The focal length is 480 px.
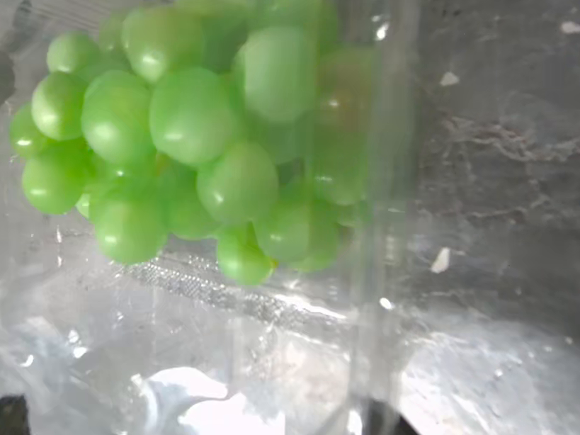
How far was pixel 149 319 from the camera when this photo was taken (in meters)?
0.200

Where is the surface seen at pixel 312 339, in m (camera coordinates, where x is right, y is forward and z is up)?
(0.005, 0.161, -0.035)

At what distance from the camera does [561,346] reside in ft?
0.425

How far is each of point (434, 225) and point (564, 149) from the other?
0.034 meters

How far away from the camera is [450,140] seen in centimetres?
13.5

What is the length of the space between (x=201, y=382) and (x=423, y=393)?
0.082 metres

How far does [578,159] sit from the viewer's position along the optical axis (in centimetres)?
12.2

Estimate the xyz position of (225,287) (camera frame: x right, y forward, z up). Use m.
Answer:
(-0.025, 0.176, -0.023)

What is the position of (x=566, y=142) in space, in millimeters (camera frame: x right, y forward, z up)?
(62, 123, 17)

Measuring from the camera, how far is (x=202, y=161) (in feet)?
0.358

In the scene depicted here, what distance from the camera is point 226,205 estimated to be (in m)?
0.110

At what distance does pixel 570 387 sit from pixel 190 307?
0.381 ft

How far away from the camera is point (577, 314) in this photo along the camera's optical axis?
12.7cm

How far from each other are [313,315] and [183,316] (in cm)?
5.7

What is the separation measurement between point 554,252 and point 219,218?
0.258 ft

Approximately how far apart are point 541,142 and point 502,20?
2.9cm

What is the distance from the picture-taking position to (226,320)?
178 mm

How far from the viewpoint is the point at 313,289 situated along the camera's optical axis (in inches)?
6.24
